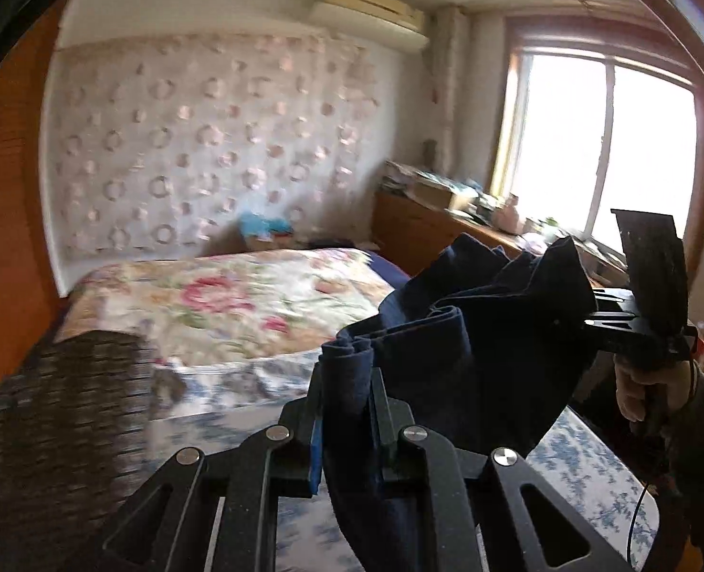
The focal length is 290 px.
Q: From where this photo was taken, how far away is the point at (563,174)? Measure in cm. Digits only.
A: 137.9
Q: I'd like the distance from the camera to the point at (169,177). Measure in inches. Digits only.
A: 56.5
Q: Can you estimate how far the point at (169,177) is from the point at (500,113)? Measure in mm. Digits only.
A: 2137
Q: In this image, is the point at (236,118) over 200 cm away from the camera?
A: no
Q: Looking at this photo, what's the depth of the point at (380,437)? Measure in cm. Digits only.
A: 7.5
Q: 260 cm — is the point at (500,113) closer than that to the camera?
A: yes
